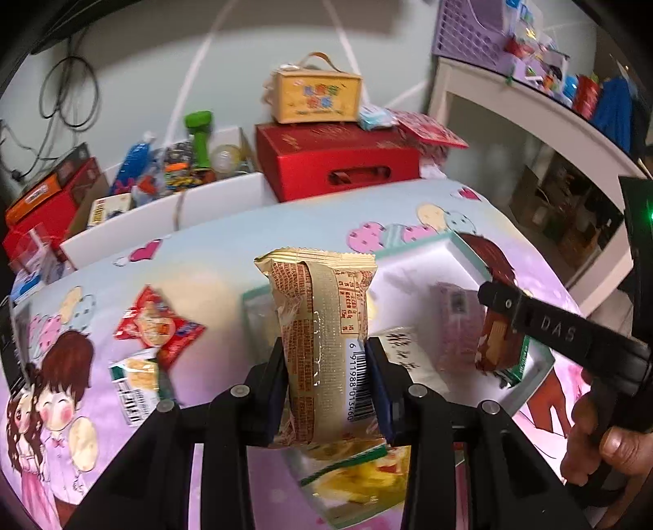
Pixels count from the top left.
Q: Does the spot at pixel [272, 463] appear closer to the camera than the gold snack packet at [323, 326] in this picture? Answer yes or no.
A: no
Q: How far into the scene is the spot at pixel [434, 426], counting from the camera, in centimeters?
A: 5.9 centimeters or so.
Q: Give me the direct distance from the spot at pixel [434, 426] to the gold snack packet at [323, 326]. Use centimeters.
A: Approximately 5.6 centimeters.
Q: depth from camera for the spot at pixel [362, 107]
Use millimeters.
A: It's about 545 millimeters away.
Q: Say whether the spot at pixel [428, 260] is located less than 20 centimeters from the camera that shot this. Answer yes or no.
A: no
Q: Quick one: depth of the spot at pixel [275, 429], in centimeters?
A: That's 7.4 centimeters.
